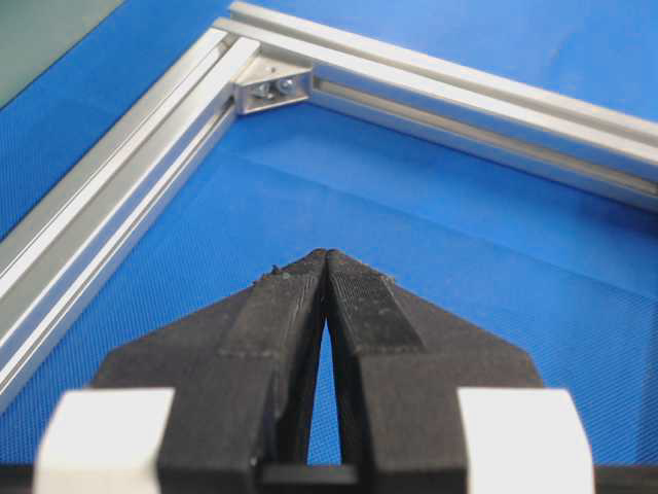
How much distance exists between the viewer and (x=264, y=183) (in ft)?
1.004

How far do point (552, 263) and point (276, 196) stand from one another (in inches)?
4.97

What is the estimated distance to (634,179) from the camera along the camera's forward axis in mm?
300

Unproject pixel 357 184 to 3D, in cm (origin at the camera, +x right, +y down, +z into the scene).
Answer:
(1.9, -2.7, 30.9)

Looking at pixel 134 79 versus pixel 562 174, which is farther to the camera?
pixel 134 79

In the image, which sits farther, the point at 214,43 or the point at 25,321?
the point at 214,43

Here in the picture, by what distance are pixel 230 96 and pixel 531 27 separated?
0.205 meters

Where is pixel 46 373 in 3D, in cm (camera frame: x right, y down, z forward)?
(-9.9, 4.8, 23.9)

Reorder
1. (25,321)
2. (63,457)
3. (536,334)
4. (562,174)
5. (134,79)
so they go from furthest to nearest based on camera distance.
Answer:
(134,79) → (562,174) → (536,334) → (25,321) → (63,457)

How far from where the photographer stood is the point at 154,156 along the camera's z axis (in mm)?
277

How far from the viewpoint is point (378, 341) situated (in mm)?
83

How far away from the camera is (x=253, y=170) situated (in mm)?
311

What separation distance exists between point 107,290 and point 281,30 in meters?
0.163

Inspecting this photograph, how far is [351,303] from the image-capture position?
10.4cm

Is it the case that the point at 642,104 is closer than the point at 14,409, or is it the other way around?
the point at 14,409

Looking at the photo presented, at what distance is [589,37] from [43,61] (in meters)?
0.322

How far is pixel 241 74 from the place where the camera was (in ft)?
1.051

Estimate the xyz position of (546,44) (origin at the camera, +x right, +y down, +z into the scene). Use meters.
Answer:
(0.139, -0.120, 0.396)

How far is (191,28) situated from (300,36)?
0.083m

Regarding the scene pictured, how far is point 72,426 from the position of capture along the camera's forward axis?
64mm

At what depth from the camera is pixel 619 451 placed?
23.2 cm

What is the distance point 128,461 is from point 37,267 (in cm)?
19.6

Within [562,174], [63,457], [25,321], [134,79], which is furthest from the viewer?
[134,79]
